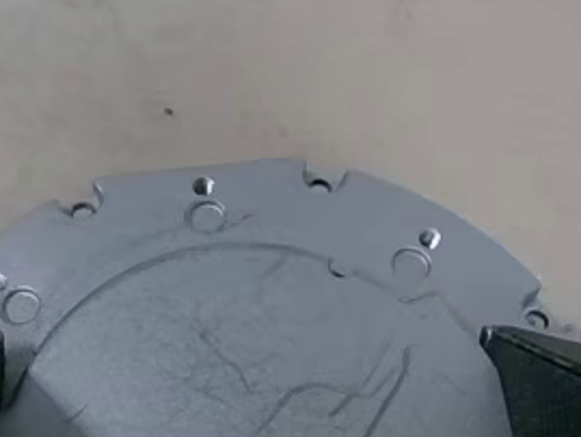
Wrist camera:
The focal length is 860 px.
Question: whether point [316, 124] is farther from the viewer than point [394, 360]
Answer yes or no.
Answer: Yes.

Question: distance from camera to point [292, 362]?
Answer: About 3.8 inches.

Question: Depth reading at point [417, 355]?
Answer: About 3.9 inches.

Question: What depth does the camera see point [59, 435] at?
Answer: About 3.5 inches.

Question: Depth of point [407, 386] from the viewer?
Answer: About 3.8 inches.

